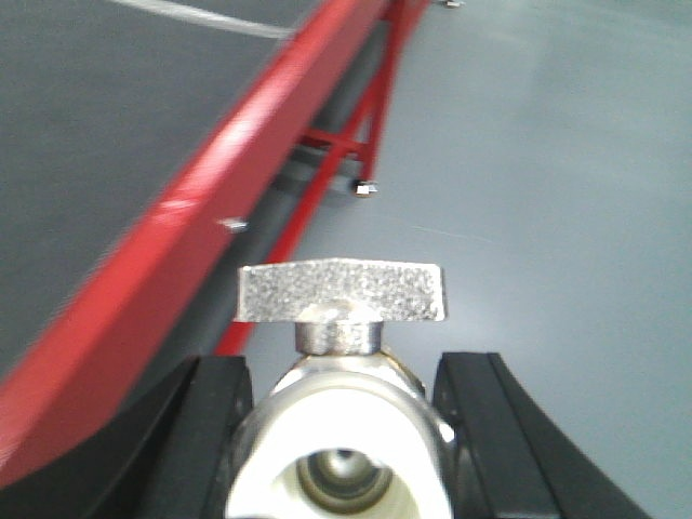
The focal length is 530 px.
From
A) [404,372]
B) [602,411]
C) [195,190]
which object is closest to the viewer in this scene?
[404,372]

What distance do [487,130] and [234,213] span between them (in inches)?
59.95

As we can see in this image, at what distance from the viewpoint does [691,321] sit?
1.401m

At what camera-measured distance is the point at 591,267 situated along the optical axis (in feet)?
4.876

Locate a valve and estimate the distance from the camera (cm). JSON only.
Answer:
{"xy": [340, 293], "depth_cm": 11.5}

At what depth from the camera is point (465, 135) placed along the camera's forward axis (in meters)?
1.807

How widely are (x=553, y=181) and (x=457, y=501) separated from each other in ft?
5.787

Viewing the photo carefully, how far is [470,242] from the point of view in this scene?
1.496m

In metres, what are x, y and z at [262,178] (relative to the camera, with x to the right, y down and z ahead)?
(-0.075, -0.060, 0.557)

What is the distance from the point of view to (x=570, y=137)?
6.108 ft

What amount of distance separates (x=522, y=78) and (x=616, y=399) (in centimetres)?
130.2

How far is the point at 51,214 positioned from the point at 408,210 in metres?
1.208

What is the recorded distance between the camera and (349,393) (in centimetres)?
10.1

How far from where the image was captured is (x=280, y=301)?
11.8 cm

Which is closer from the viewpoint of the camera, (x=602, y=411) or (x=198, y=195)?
(x=198, y=195)

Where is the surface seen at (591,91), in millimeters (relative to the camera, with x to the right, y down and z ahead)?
(994, -557, 2072)

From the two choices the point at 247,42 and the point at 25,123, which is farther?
the point at 247,42

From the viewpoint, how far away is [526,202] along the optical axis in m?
1.628
